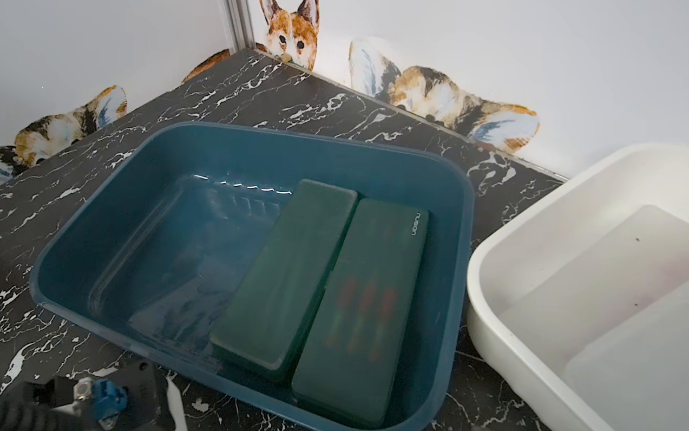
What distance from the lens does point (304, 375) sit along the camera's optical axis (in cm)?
25.9

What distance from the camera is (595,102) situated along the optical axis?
0.41m

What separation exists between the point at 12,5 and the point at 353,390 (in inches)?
24.79

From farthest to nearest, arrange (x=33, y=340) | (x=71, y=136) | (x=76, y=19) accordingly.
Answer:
(x=71, y=136)
(x=76, y=19)
(x=33, y=340)

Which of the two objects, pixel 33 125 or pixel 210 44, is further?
pixel 210 44

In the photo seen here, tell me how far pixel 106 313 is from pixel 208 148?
0.672 ft

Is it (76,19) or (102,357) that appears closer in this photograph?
(102,357)

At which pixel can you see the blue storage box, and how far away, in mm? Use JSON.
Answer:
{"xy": [74, 259], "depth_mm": 317}

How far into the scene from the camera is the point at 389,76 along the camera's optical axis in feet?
1.86

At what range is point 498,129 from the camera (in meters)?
0.49

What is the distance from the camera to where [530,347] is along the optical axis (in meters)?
0.28

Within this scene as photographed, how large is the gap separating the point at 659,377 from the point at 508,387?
0.274 feet

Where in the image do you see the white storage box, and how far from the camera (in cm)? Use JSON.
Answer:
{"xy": [588, 207], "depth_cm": 33.6}

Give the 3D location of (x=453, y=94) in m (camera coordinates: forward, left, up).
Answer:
(0.516, -0.135, 0.145)

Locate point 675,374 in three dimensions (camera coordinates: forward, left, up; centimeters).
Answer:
(25.0, -19.5, -9.0)

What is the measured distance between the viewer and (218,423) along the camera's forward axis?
267 mm

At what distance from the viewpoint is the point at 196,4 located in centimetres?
63.3

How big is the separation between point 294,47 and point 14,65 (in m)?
0.44

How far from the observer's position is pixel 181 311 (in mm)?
329
